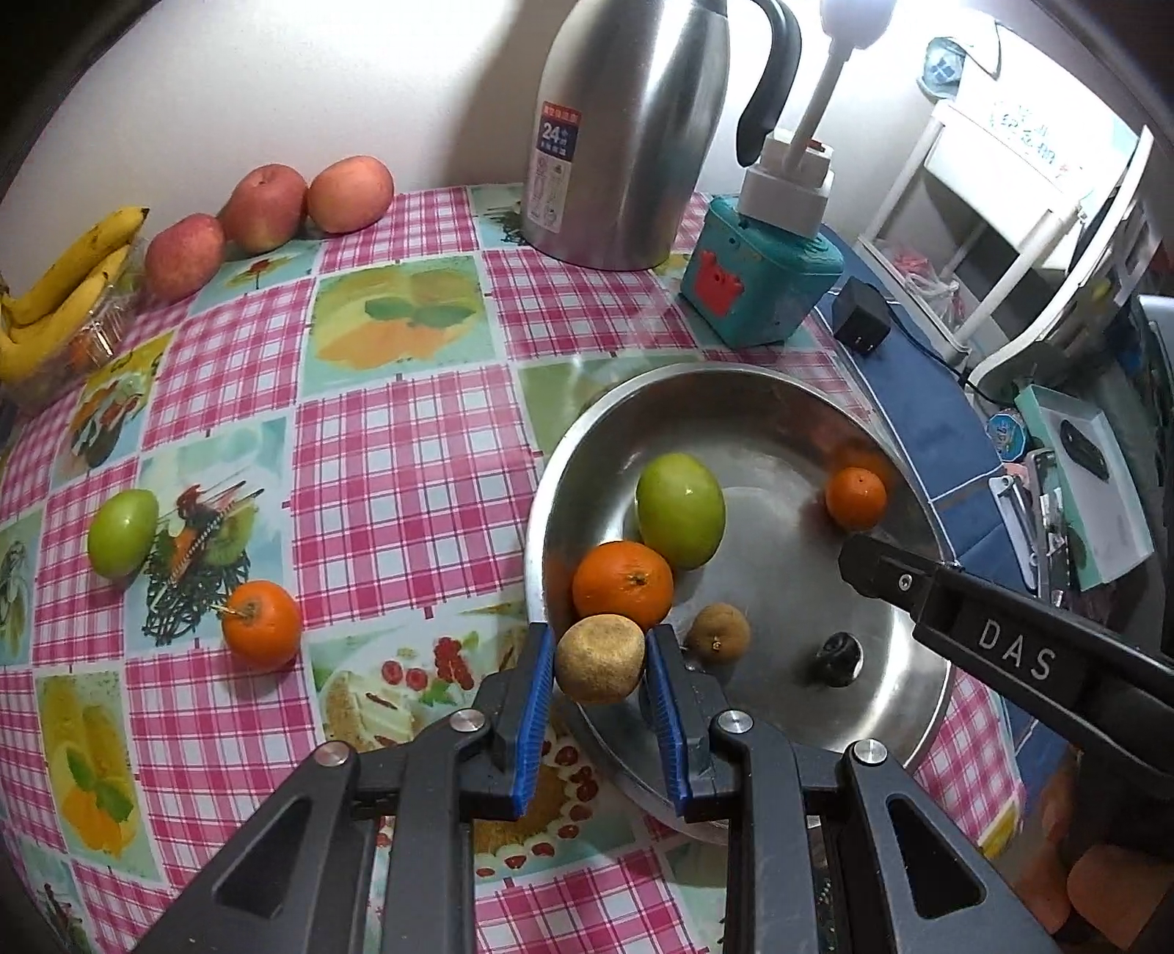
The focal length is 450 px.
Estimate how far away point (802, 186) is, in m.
0.17
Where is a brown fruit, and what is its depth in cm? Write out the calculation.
Pixel: (600, 659)
Edges: (600, 614), (600, 704)
Apparent size = 704 - 614 = 90 px
True size ≈ 2.4 cm
Distance from the camera = focal length * true size / apparent size = 450 * 2.4 / 90 = 12.0 cm
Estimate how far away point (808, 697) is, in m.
0.19
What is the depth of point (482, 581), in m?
0.19
